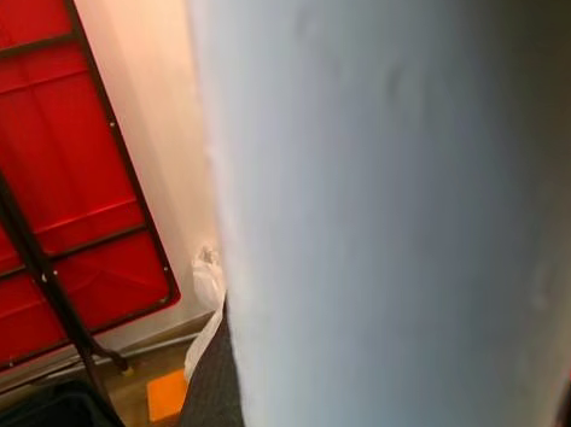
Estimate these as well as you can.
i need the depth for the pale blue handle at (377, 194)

The camera is 4.5 cm from the pale blue handle at (377, 194).

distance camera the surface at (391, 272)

Around 4.8 cm.

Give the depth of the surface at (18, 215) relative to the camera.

Its depth is about 83.5 cm.

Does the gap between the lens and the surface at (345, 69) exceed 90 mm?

no

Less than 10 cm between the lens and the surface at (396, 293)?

yes

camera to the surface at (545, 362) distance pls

Depth: 5.7 cm.

